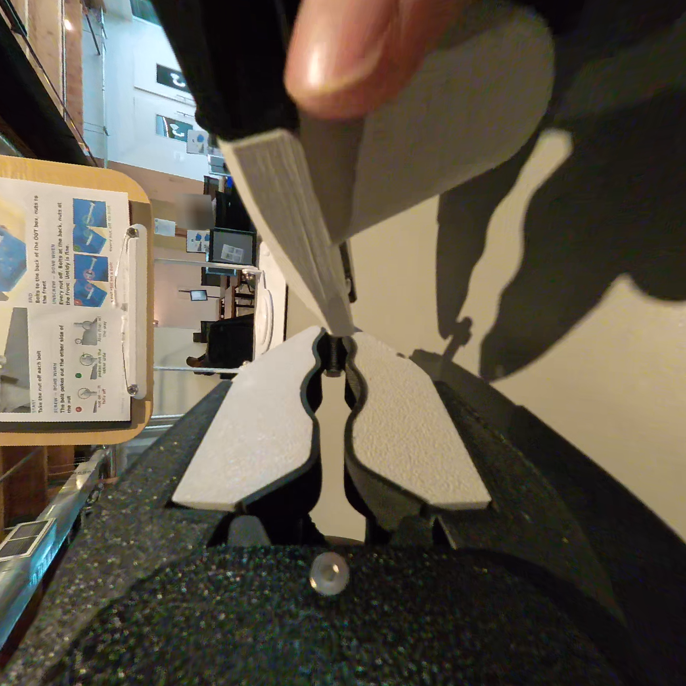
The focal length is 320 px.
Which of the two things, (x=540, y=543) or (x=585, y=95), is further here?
(x=585, y=95)

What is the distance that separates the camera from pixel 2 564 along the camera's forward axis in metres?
2.796

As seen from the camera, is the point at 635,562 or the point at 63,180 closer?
the point at 635,562

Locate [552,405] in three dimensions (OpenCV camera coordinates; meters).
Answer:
(0.064, 0.020, 0.100)

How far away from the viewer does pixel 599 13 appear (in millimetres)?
95

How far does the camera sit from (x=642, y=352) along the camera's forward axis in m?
0.081

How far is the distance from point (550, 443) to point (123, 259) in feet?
1.506

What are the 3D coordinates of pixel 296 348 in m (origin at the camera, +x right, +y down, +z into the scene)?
(-0.016, 0.002, 0.111)

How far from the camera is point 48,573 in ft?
14.504

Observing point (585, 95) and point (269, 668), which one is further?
point (585, 95)

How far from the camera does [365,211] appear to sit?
2.77 inches

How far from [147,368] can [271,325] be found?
173 mm

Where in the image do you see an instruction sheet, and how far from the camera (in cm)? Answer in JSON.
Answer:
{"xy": [43, 298], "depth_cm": 36.9}

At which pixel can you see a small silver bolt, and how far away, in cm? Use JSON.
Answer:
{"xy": [332, 358], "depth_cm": 12.4}

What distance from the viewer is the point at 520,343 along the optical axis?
11.0 cm

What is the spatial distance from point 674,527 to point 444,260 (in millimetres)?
110

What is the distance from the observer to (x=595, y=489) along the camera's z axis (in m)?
0.088

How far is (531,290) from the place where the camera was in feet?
0.353
